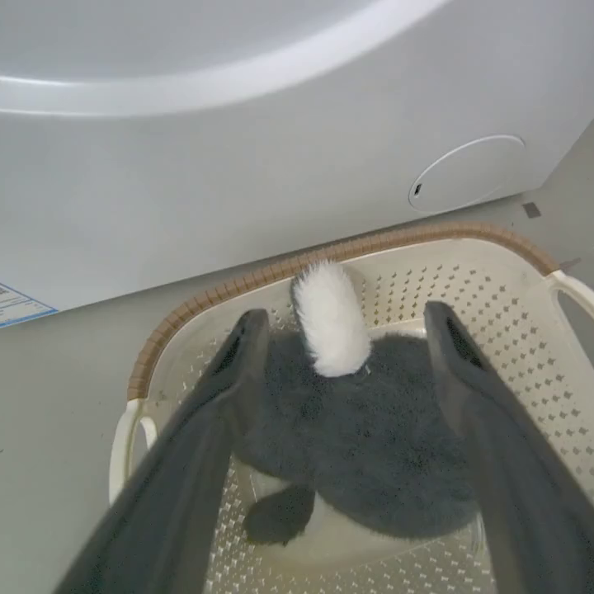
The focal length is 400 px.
| required jaw opening for the tuft @ column 332, row 318 (millimeters) | 45 |
| distance from camera to the plush @ column 364, row 445 (millimeters) | 272 |
| object length the tuft @ column 332, row 318 (millimeters) | 83 |
